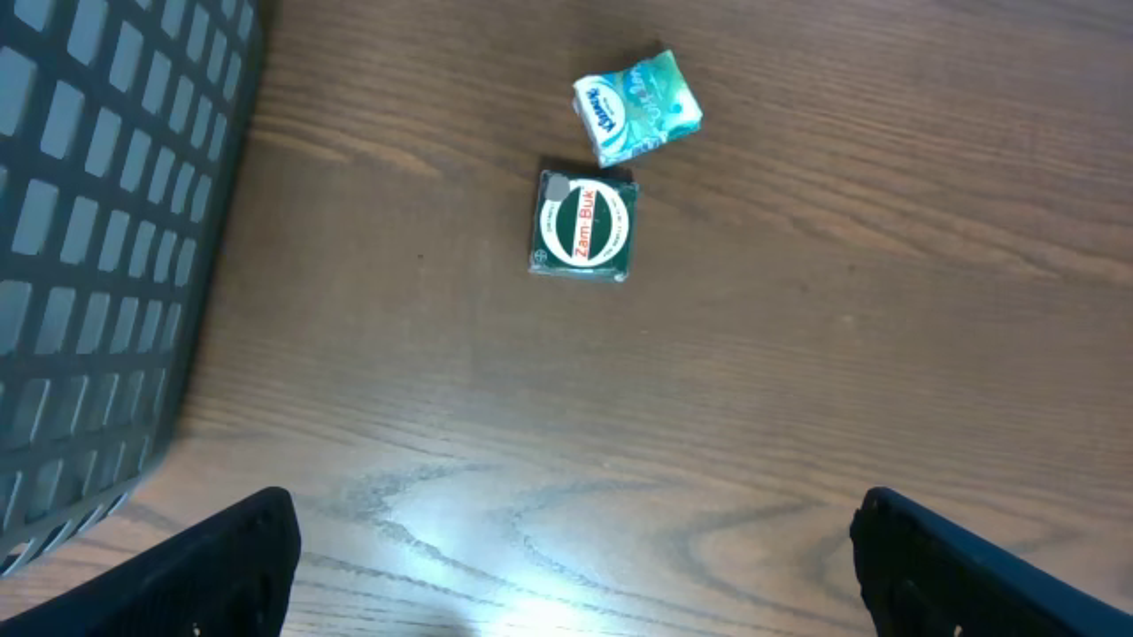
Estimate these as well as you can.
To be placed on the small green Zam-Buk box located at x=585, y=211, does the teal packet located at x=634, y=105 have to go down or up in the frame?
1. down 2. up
1
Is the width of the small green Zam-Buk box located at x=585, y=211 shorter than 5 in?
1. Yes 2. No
1
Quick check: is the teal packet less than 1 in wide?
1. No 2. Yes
1
